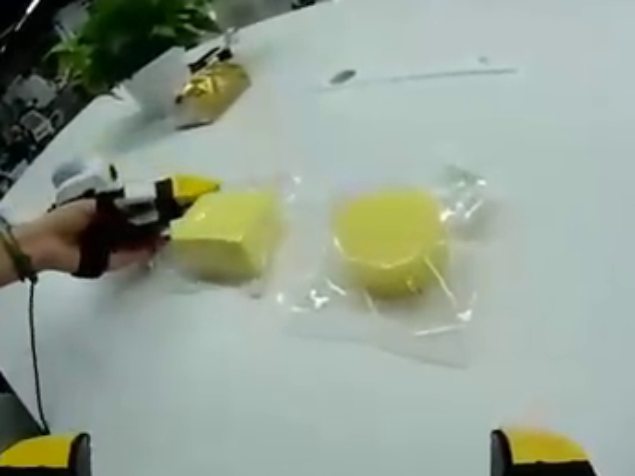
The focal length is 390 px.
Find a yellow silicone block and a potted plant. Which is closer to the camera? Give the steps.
Yellow silicone block: pixel (390, 231), depth ≈ 26.1 cm
Potted plant: pixel (135, 34), depth ≈ 63.9 cm
Compare the depths: 26.1 < 63.9
Answer: yellow silicone block
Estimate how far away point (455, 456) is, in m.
0.18
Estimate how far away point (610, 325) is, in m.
0.18
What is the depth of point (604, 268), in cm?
20.1
